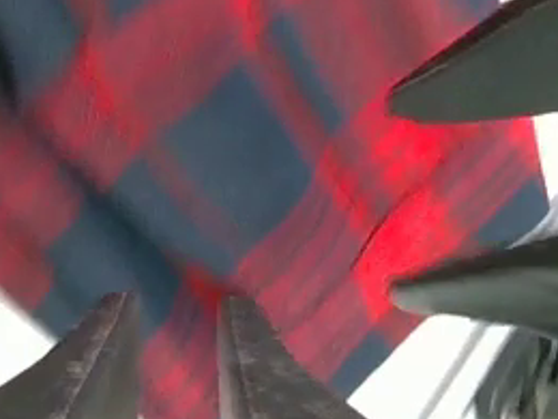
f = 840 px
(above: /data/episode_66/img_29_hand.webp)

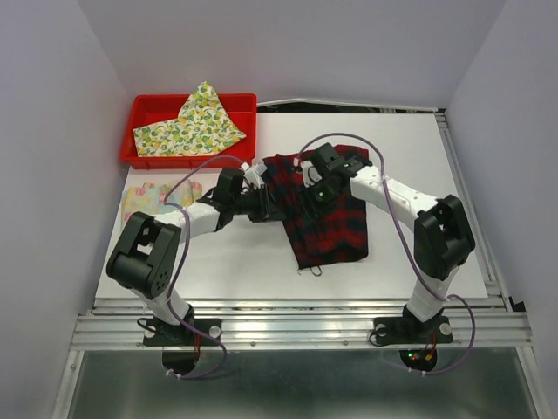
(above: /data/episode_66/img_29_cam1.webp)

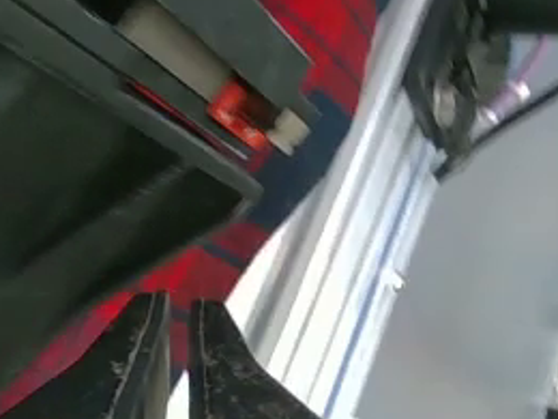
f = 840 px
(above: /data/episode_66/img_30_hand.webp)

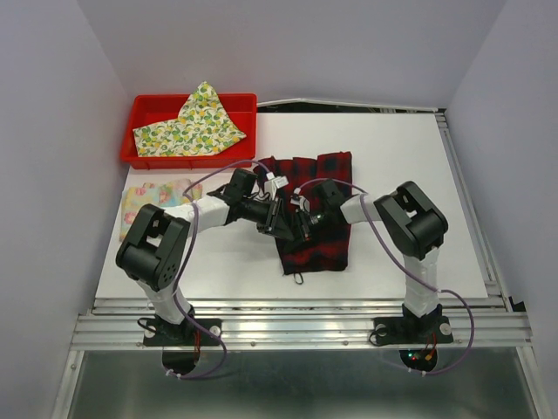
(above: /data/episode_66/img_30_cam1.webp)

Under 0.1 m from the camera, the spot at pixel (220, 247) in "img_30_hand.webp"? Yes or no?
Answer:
no
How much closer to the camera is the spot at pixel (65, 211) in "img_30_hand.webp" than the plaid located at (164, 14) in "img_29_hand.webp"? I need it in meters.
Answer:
0.061 m
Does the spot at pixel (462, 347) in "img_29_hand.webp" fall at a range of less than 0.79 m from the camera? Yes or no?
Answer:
yes
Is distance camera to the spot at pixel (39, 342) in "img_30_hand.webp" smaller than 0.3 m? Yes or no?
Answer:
yes
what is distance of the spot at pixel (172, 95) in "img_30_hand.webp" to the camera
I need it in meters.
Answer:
approximately 0.138 m
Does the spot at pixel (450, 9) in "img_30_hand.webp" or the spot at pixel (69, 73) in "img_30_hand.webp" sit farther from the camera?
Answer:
the spot at pixel (450, 9) in "img_30_hand.webp"
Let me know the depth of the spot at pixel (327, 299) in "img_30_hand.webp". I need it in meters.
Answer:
approximately 0.379 m
